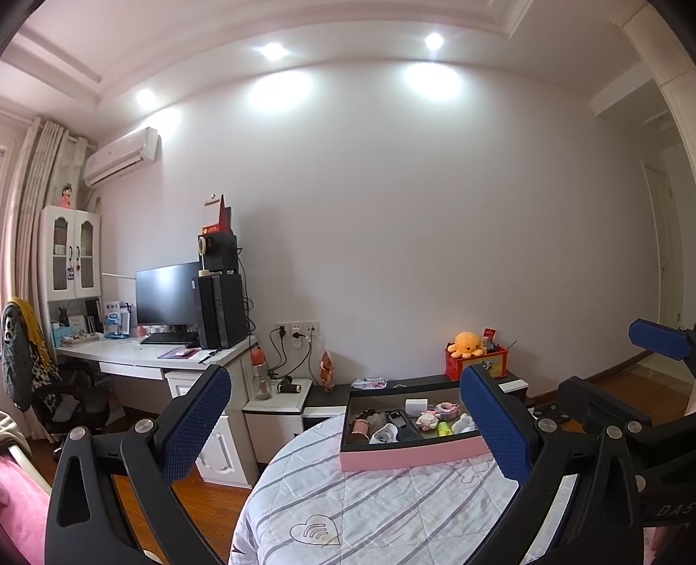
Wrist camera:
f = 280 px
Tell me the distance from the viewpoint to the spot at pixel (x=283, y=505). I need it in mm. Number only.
304
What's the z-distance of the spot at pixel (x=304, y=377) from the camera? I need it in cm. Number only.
154.9
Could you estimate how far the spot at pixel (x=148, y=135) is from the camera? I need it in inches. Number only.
57.0
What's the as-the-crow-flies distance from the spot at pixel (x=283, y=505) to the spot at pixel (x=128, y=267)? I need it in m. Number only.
2.047
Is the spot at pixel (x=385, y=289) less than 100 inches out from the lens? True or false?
True.
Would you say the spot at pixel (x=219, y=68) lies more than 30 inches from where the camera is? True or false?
True.
